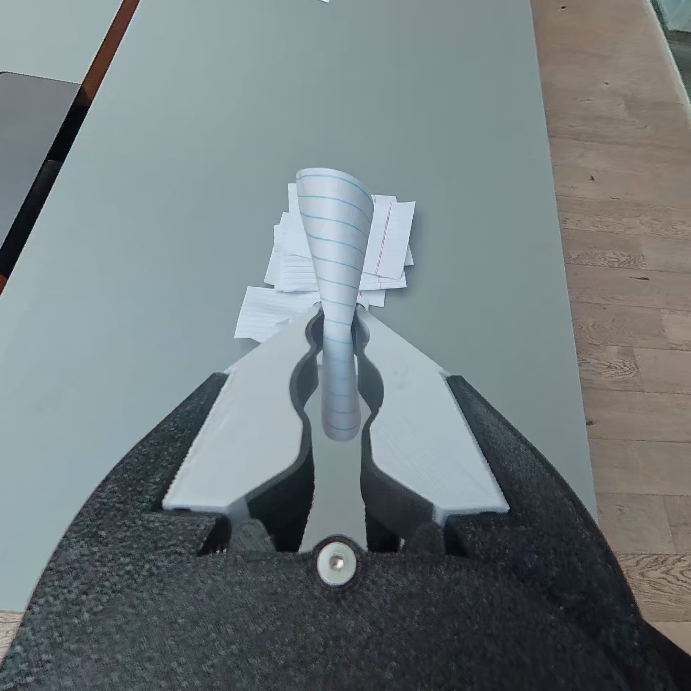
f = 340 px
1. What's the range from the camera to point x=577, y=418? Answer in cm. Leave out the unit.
34.3
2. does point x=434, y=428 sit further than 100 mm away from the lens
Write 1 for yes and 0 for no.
0
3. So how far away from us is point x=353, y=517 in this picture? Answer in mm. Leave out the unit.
293
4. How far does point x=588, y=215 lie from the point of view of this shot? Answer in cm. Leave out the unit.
143.3
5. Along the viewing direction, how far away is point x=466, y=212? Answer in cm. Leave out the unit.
41.3
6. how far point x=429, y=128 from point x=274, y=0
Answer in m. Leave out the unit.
0.311
